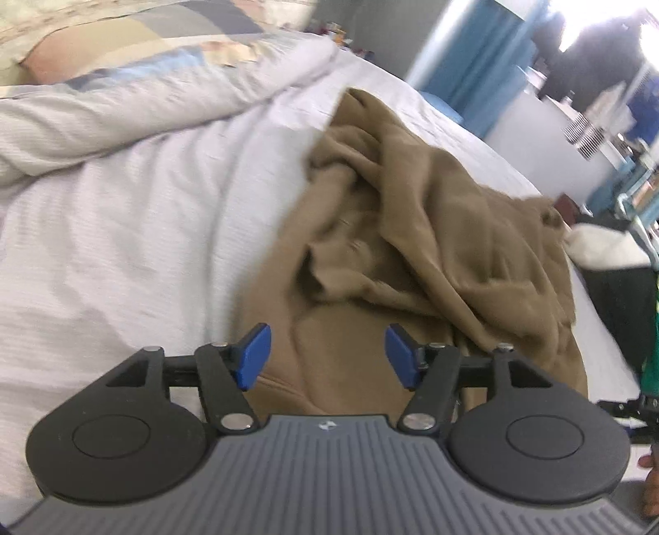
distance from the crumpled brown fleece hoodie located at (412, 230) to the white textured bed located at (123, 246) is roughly 285 mm
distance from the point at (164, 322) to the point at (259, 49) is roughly 542 mm
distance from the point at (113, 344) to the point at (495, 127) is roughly 2696 mm
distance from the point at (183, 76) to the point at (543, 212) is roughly 622 mm
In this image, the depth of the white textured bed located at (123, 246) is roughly 248 mm.
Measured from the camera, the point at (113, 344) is 191 mm away.
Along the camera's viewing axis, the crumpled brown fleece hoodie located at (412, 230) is 297 mm out.
